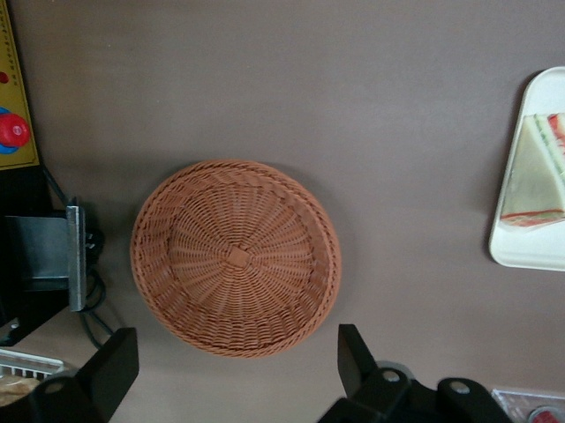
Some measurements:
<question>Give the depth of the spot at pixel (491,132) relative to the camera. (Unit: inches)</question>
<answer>18 in or so.</answer>
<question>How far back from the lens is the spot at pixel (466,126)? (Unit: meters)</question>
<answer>Looks like 0.45 m.</answer>
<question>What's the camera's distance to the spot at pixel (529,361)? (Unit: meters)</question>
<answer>Around 0.53 m.</answer>
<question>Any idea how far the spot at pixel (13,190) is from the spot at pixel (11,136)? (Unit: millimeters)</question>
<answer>Just about 74 mm.</answer>
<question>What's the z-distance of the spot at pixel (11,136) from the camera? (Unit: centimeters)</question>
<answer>Looks like 42 cm.</answer>
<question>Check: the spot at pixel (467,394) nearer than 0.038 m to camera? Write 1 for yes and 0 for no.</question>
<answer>0</answer>
